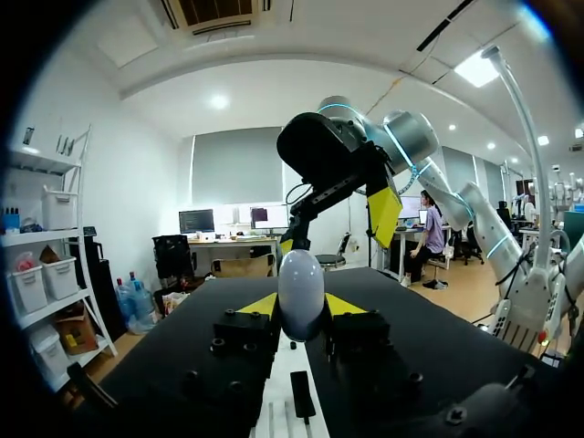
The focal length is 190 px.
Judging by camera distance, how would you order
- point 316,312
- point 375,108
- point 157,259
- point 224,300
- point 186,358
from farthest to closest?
point 375,108 → point 157,259 → point 224,300 → point 186,358 → point 316,312

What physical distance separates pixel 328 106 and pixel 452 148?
16.173ft

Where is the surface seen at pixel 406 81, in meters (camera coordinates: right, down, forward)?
(1.225, -1.640, 1.529)

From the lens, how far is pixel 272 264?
1.51 meters

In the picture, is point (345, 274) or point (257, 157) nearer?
point (345, 274)

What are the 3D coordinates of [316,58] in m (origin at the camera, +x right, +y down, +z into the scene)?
(0.146, -1.582, 1.351)

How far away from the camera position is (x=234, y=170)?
9.497ft

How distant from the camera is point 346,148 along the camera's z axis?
19.1 cm

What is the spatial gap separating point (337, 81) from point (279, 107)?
0.91 metres

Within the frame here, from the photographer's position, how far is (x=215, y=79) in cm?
147.3

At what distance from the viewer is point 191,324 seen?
1.132 ft

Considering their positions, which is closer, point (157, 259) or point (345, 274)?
point (345, 274)

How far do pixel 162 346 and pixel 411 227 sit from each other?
2747 mm

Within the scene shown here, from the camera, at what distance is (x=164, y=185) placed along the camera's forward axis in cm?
241.7

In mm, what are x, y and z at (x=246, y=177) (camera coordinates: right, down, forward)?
(-861, -718, 2916)

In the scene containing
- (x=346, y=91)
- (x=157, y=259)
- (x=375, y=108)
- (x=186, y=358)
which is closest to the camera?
(x=186, y=358)

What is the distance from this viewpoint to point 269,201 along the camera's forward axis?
116.40 inches

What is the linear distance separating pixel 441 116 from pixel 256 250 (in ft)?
11.57

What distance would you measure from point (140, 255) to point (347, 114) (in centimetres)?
267.6

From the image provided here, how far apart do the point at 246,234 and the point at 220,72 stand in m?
2.11

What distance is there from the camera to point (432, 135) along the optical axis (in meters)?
0.26

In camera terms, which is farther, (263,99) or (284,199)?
(284,199)

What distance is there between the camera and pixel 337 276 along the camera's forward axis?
699 mm
